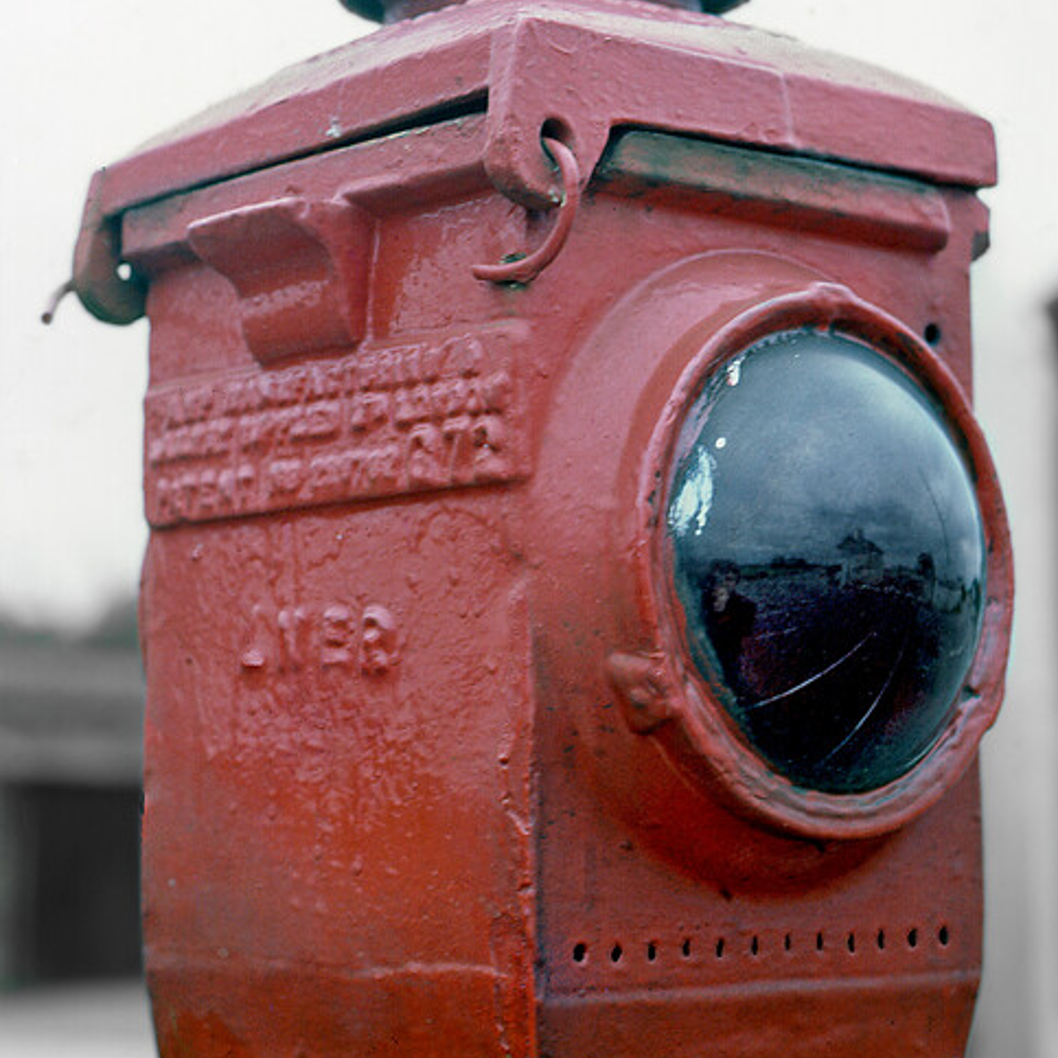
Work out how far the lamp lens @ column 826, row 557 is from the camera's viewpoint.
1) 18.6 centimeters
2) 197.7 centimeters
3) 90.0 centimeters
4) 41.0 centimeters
3) 90.0 centimeters
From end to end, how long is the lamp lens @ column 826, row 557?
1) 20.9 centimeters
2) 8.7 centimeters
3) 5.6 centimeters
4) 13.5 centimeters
4) 13.5 centimeters
